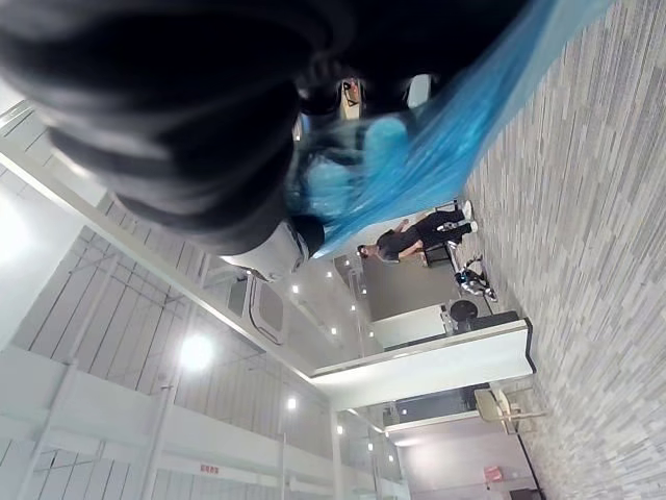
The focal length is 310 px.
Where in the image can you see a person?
[411,240]

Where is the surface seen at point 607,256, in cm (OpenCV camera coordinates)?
(116.9, -1.1, 126.9)

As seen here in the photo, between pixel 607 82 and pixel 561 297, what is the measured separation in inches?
46.17

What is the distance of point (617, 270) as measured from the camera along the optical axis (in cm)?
122.9

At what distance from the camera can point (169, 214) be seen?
0.070 metres

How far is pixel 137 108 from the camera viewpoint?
0.047 metres

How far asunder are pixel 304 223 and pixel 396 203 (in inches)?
1.23

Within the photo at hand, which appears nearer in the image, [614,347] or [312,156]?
[312,156]

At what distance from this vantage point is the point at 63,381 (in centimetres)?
173.8

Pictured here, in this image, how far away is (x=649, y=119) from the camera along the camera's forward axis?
88.7 cm

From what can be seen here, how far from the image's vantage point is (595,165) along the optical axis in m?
1.180

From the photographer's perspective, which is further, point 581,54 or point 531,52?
point 581,54

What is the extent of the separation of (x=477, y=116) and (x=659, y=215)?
4.423ft

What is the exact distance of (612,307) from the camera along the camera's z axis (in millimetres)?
1328

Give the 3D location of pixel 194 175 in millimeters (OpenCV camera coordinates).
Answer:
(-26, -17, 61)

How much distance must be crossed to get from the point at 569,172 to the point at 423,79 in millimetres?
1701

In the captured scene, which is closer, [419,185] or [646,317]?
[419,185]

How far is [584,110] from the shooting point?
1.156m
